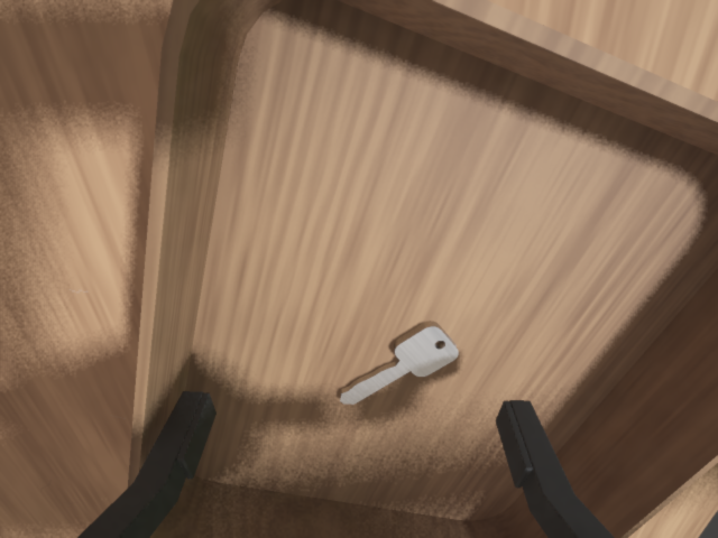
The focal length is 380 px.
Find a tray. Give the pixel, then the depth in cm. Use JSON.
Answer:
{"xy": [404, 222], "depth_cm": 11.6}

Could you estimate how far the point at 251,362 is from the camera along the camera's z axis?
140 millimetres

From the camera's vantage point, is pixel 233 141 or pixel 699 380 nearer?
pixel 233 141

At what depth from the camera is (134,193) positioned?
112 millimetres

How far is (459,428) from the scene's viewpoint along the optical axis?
0.162 metres

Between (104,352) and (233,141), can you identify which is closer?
(233,141)

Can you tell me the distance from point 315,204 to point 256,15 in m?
0.048

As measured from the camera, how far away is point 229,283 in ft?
0.407

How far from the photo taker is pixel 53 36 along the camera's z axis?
0.304 feet

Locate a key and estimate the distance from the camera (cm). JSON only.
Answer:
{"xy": [411, 356], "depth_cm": 13.7}

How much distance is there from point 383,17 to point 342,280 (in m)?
0.074

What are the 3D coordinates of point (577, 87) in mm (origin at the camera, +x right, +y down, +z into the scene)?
(50, -42, 86)

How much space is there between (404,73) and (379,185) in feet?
0.098

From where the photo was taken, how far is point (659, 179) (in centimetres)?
11.3

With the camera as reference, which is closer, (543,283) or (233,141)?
(233,141)

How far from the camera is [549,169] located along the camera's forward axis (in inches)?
4.33

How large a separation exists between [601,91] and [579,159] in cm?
3.3

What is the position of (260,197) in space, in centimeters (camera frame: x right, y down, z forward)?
(-2.9, -2.1, 11.1)

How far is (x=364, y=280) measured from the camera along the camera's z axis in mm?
125
